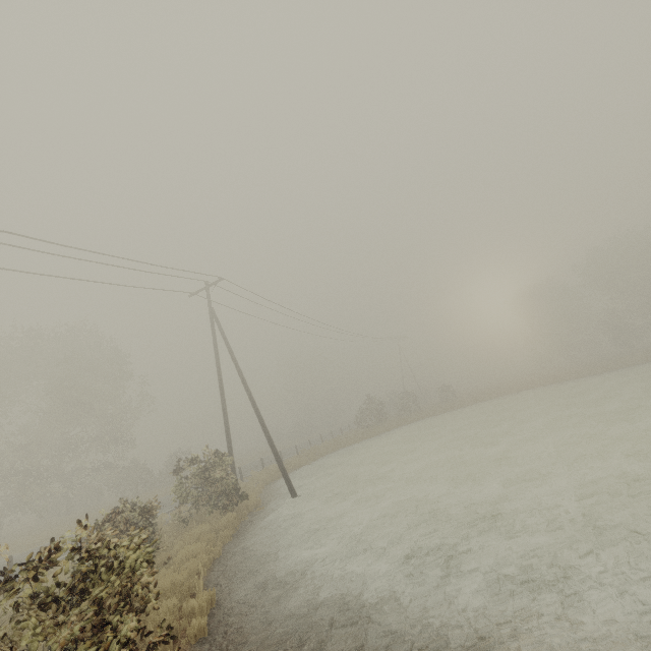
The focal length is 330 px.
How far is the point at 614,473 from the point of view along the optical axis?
8.77 m

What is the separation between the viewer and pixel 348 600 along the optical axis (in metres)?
5.93

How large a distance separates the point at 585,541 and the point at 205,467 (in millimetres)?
12763

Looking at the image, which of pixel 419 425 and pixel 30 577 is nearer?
pixel 30 577

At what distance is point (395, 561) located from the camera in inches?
273

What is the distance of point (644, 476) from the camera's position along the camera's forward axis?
813 cm

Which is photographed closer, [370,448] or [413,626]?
[413,626]

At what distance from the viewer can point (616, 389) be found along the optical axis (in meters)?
21.4

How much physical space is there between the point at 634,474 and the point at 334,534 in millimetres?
8089

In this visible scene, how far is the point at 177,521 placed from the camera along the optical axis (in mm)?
13797

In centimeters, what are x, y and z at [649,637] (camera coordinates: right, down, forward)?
(373, 359, 374)

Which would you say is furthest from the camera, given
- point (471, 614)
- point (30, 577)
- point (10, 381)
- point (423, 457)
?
point (10, 381)

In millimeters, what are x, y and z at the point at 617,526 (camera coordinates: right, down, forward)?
(5587, 3838, 6219)

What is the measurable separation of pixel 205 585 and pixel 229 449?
371 inches

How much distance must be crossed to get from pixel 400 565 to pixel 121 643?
506 cm

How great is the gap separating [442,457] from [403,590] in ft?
36.2

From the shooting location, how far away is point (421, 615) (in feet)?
16.5

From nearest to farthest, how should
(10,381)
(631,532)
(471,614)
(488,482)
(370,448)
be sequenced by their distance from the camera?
(471,614)
(631,532)
(488,482)
(370,448)
(10,381)

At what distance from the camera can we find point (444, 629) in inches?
183

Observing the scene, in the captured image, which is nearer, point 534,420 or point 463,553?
point 463,553

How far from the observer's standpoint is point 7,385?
28844 millimetres

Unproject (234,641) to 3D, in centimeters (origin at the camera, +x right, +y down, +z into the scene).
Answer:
(-156, 540, 557)
